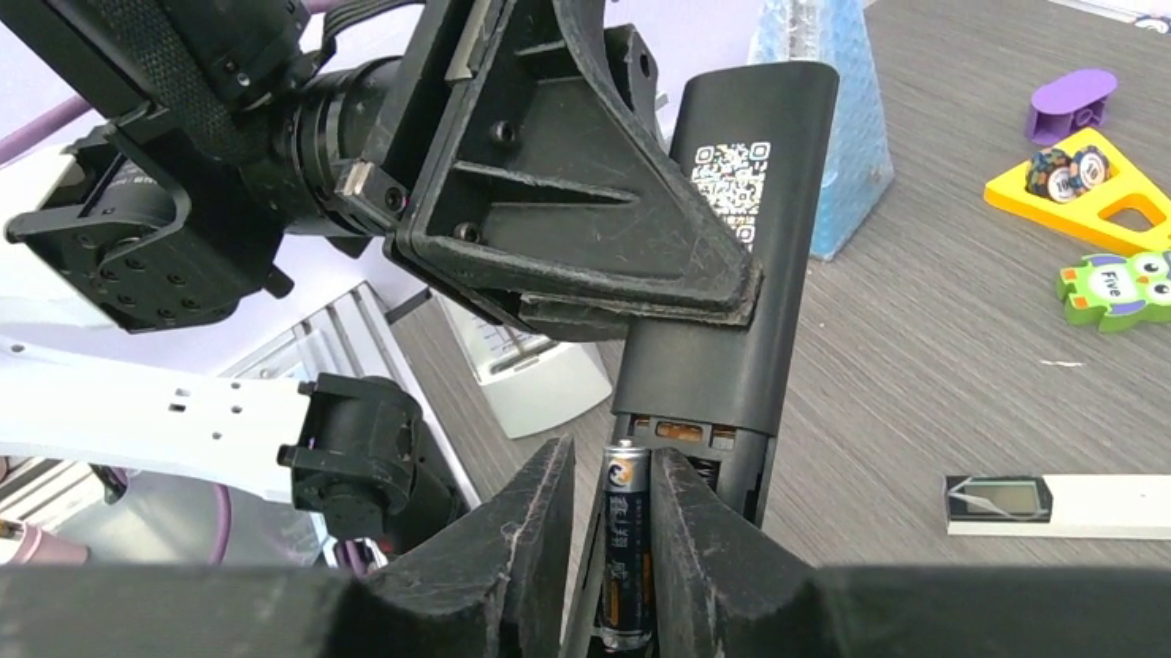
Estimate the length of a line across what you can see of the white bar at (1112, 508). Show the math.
Actual size: about 3.4 cm
Endpoints: (1112, 477), (1112, 538)
Size in the image = 538 - 477 = 61 px
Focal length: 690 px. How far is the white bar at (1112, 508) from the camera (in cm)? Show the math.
Distance from the camera = focal length * actual size / size in the image = 690 * 3.4 / 61 = 38.5 cm
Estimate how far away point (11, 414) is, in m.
0.356
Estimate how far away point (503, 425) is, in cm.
53.5
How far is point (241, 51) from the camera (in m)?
0.203
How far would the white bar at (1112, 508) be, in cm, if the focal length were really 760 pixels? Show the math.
Distance from the camera = focal length * actual size / size in the image = 760 * 3.4 / 61 = 42.4 cm
